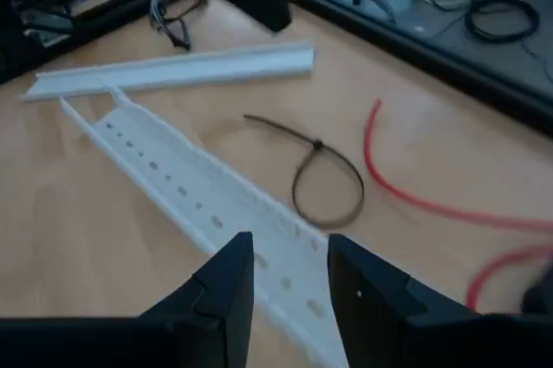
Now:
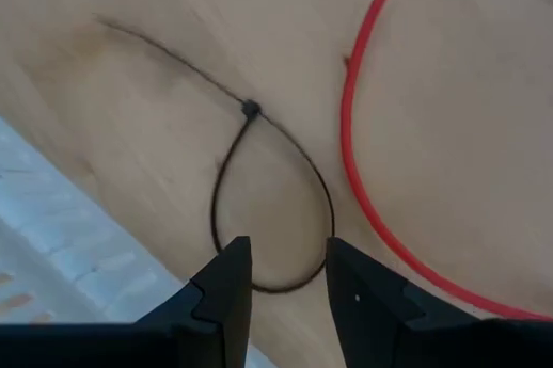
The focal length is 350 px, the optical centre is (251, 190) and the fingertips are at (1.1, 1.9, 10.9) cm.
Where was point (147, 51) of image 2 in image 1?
[262, 128]
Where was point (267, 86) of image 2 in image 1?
[325, 136]
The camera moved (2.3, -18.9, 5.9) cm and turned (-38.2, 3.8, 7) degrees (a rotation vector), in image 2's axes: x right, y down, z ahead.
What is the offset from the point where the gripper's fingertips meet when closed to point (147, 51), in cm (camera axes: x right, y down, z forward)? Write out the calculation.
Same point in image 1: (262, 128)
Lens distortion: small
Corrected for the turn = (262, 128) rotated by (38.2, -3.8, -7) degrees = (207, -201)
Disparity in y = -201 − 51 = -252 px
Pixels from centre = -201 − 190 = -391 px
Depth = (focal length × move down − pixels from centre × move ahead) ÷ disparity = (350 × (-18.9) − (-391) × 5.9) ÷ (-252) = (-6615 − (-2306.9)) ÷ (-252) = -4308.1 ÷ (-252) = 17.1 cm
Right of the camera = (x − centre x) × depth ÷ focal length = (147 − 251) × 17.1 ÷ 350 = -5.1 cm
Down from the camera = (y − centre y) × depth ÷ focal length = (51 − 190) × 17.1 ÷ 350 = -6.8 cm
From the fingertips = (right, down, depth) − fingertips = (-5.1, -6.8, 17.1) − (1.1, 1.9, 10.9) = (-6.2, -8.7, 6.2) cm
Is that point where the fingertips would close? no
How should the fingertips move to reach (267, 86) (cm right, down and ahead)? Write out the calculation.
Same point in image 1: (325, 136)
Lens distortion: small
Corrected for the turn = (325, 136) rotated by (38.2, -3.8, -7) degrees = (299, -194)
Disparity in y = -194 − 86 = -280 px
Pixels from centre = -194 − 190 = -384 px
Depth = (focal length × move down − pixels from centre × move ahead) ÷ disparity = (350 × (-18.9) − (-384) × 5.9) ÷ (-280) = (-6615 − (-2265.6)) ÷ (-280) = -4349.4 ÷ (-280) = 15.5 cm
Right of the camera = (x − centre x) × depth ÷ focal length = (267 − 251) × 15.5 ÷ 350 = 0.7 cm
Down from the camera = (y − centre y) × depth ÷ focal length = (86 − 190) × 15.5 ÷ 350 = -4.6 cm
From the fingertips = (right, down, depth) − fingertips = (0.7, -4.6, 15.5) − (1.1, 1.9, 10.9) = (-0.4, -6.5, 4.6) cm
Is that point where the fingertips would close? no
